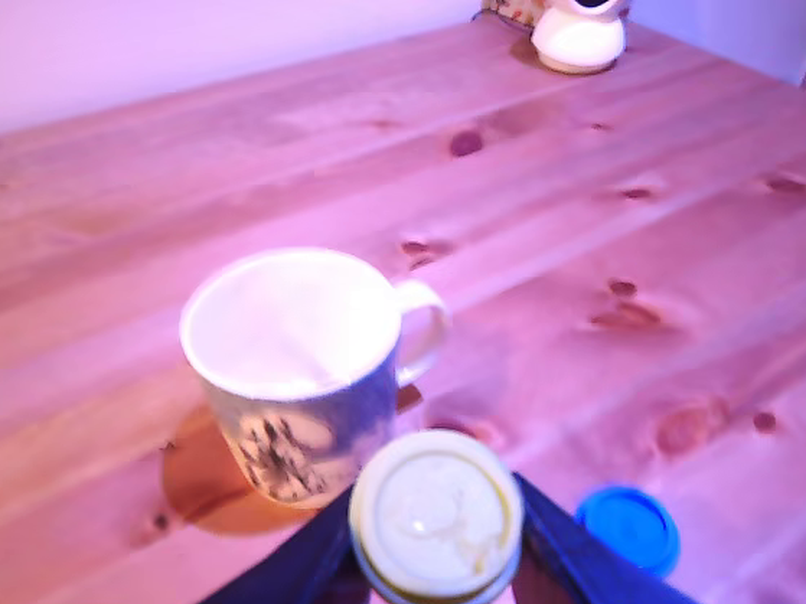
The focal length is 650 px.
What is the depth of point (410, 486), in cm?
11.4
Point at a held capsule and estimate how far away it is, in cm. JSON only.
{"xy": [436, 521], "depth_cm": 10.8}
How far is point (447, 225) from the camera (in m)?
0.432
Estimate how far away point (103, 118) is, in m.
0.540
